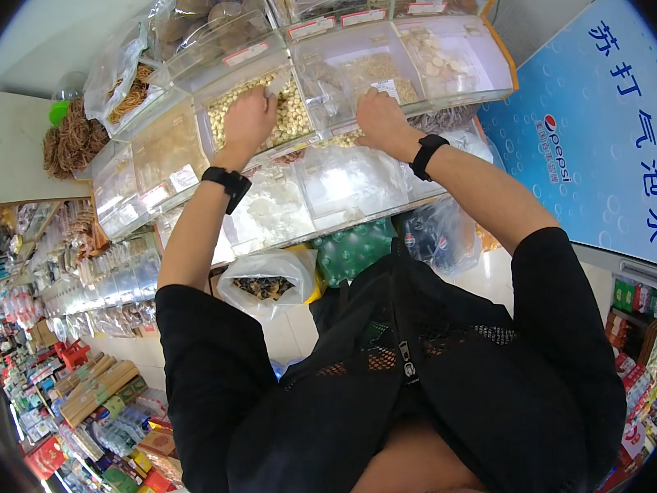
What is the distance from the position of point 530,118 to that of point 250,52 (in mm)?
848

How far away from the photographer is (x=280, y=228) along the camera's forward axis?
784 mm

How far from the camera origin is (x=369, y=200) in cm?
74.6

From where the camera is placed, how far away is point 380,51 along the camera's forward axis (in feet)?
1.535

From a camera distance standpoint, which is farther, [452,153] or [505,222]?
[452,153]

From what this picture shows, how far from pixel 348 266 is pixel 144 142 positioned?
0.774 meters

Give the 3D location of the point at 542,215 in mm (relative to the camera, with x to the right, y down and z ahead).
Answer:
(228, -32, 195)

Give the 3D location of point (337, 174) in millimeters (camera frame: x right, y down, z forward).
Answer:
(26, -217, 742)

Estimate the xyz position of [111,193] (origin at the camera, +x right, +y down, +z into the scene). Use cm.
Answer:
(-63.7, -15.1, 52.4)

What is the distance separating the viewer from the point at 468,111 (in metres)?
0.564

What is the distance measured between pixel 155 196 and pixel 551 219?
0.735 meters

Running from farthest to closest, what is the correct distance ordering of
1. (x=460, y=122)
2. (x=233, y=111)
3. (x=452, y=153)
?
(x=460, y=122)
(x=233, y=111)
(x=452, y=153)

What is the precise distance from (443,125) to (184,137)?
684 millimetres

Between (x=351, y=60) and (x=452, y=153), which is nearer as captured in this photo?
(x=452, y=153)

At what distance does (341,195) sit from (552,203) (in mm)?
732

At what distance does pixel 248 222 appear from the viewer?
785mm

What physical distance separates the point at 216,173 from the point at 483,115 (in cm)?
110.6

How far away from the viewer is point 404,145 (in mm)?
323

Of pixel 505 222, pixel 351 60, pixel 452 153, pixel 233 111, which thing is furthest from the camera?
pixel 351 60

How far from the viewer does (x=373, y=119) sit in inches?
14.06

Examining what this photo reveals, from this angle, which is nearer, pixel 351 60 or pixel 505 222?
pixel 505 222

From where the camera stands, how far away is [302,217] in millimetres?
780

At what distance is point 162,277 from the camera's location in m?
0.276
